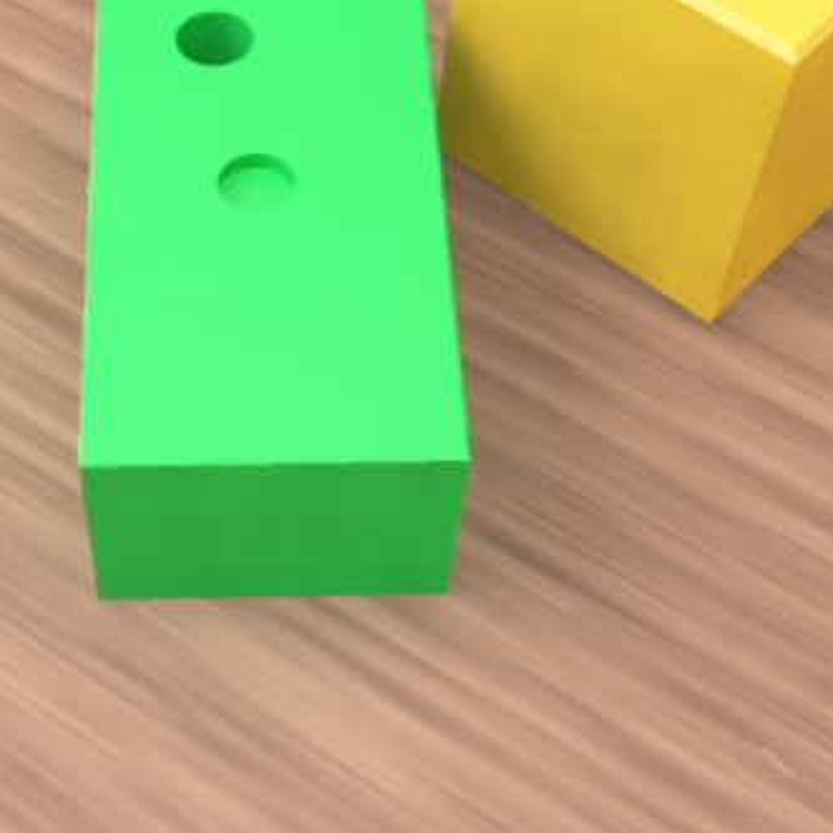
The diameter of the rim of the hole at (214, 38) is 0.5 in.
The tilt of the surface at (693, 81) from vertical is 0°.
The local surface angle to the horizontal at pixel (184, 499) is 90°.
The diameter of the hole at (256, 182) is 0.4 in.
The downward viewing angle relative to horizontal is 54°.
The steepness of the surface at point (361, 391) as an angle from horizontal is 0°.
